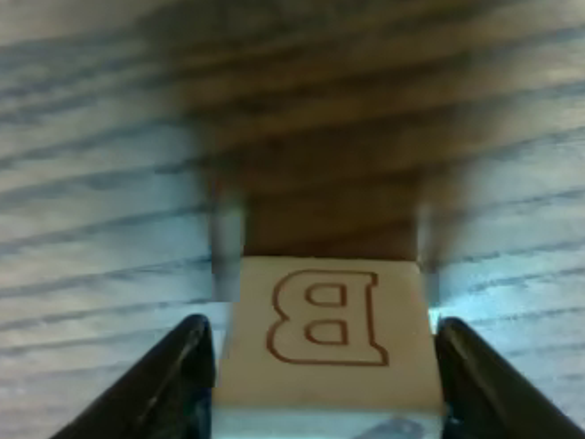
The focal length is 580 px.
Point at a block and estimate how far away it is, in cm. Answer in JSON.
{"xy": [328, 386], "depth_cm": 7.6}
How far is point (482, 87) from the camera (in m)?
0.09
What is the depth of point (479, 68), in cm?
8.4
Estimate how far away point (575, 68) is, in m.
0.08
